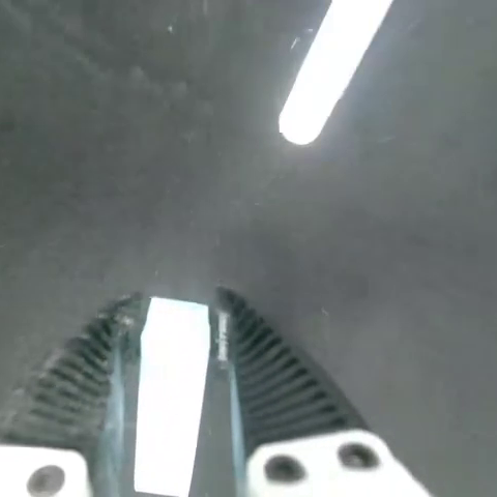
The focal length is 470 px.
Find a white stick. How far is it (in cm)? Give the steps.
Location: (331, 67)
Edge pixels: (307, 53), (352, 76)
Apparent size = √((352 − 307)² + (76 − 53)²) = 51 px
True size ≈ 1.5 cm
Distance = focal length × true size / apparent size = 470 × 1.5 / 51 = 13.8 cm
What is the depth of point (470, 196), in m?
0.155
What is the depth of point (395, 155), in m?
0.149
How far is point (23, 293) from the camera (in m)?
0.165
